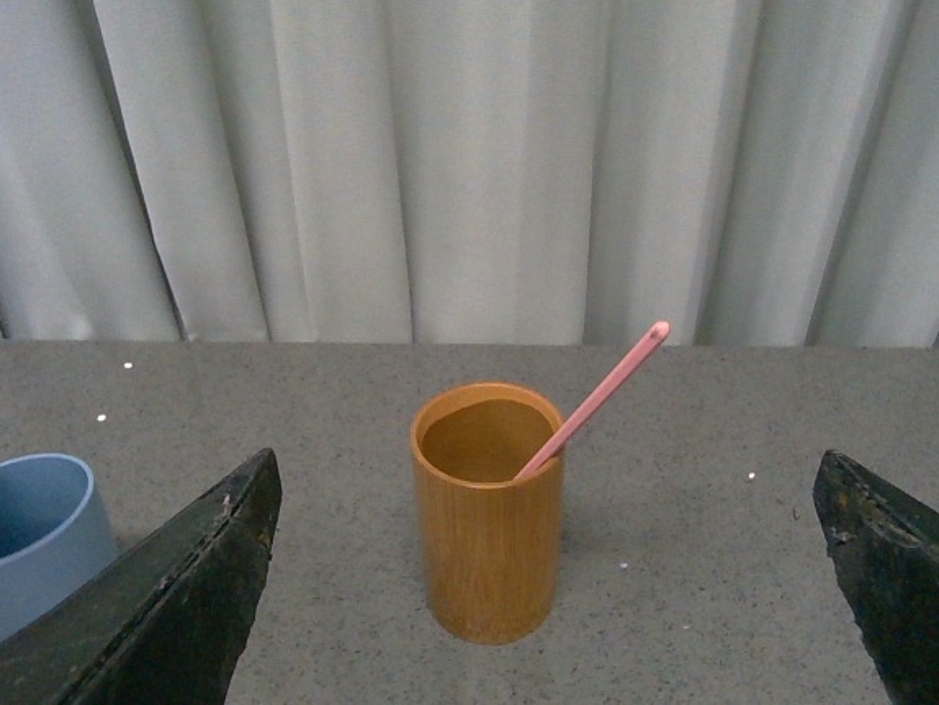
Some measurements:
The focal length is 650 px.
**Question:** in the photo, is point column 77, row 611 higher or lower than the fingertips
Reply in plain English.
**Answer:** In the photo, point column 77, row 611 appears lower than the fingertips.

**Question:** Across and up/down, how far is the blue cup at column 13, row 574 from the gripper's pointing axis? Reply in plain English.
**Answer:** To line the gripper up with the blue cup at column 13, row 574 in its own frame, it should move 230 millimeters to the left and 188 millimeters down.

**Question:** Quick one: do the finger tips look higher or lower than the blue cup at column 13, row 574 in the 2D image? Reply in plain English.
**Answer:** In the 2D image, the finger tips appear higher than the blue cup at column 13, row 574.

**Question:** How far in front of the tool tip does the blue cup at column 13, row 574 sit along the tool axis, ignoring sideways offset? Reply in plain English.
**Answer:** To be level with the blue cup at column 13, row 574, the gripper must still advance 127 millimeters.

